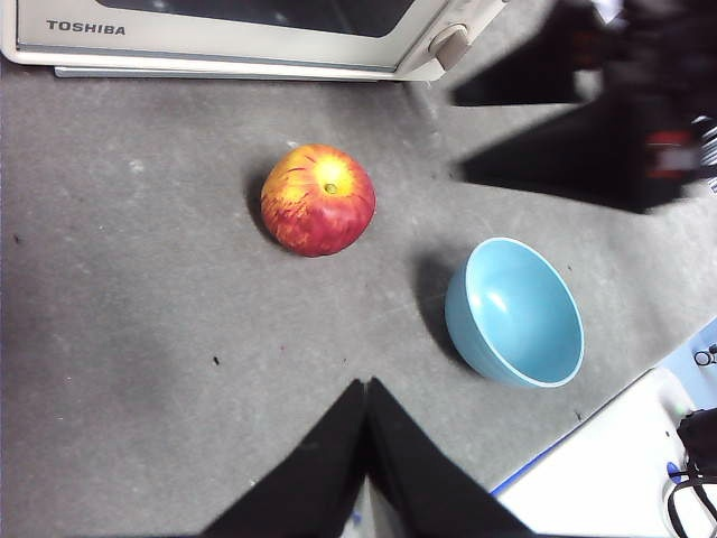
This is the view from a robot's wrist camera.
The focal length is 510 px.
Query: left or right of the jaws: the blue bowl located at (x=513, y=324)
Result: right
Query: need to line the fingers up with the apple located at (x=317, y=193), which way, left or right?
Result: left
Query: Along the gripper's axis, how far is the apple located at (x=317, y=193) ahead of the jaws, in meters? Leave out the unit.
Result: 0.214
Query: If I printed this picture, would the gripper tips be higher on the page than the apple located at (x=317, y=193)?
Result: no
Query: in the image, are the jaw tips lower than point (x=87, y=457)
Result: no
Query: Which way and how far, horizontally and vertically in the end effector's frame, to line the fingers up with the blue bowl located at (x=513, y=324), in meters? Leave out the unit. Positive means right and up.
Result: 0.129, -0.133
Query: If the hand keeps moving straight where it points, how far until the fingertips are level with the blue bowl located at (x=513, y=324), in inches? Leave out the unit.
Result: 11.9
